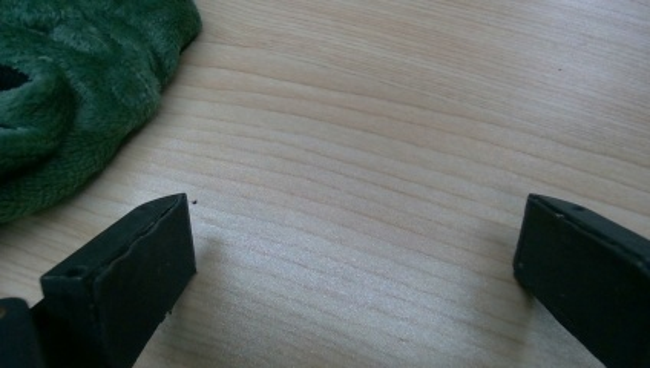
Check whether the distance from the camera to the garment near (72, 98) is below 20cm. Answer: yes
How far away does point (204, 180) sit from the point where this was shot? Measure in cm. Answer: 10.7cm
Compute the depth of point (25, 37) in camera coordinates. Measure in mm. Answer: 104mm
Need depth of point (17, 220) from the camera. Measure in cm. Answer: 10.1cm
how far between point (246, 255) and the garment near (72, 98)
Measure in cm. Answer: 7.3cm
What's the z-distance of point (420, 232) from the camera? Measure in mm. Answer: 99mm
